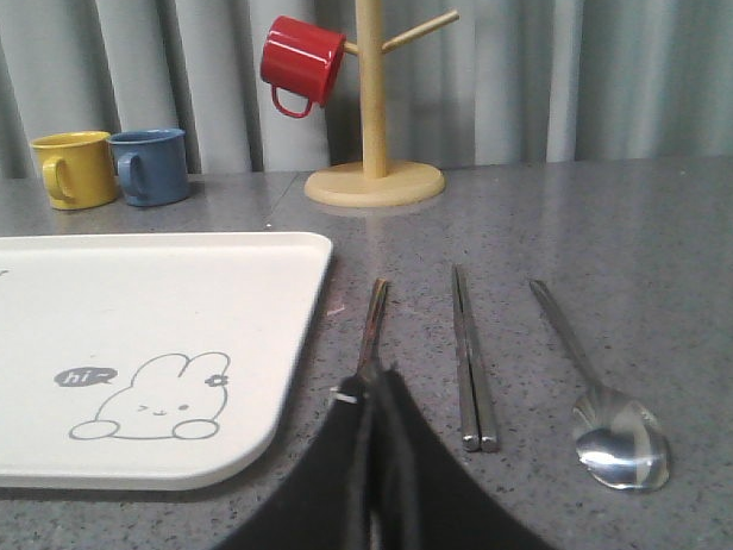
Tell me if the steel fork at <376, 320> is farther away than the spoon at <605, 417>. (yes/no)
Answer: Yes
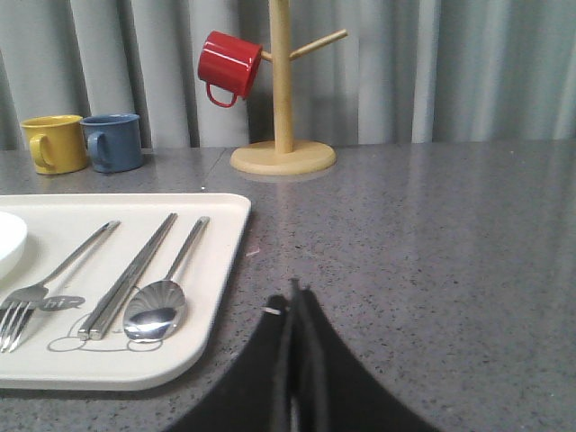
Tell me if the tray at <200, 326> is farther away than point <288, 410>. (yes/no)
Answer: Yes
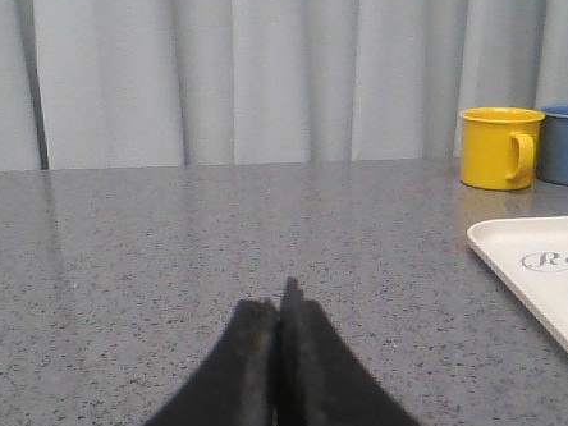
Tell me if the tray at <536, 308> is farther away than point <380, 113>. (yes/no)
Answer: No
